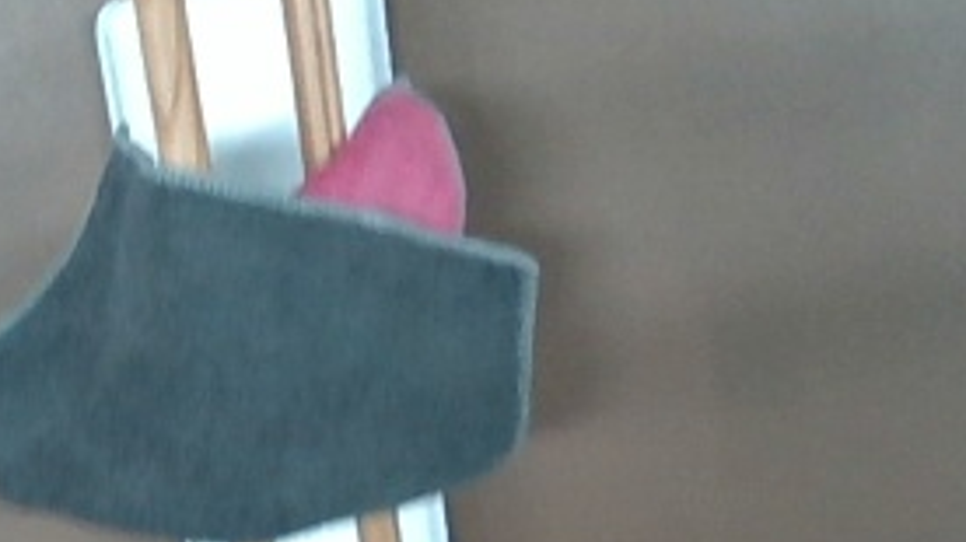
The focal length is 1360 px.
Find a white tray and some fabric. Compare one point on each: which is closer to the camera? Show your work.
White tray: pixel (239, 50), depth ≈ 49.7 cm
Fabric: pixel (239, 365), depth ≈ 40.1 cm
Depths: 40.1 < 49.7
Closer: fabric
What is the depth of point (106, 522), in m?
0.419
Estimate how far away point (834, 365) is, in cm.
53.9
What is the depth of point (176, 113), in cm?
38.7
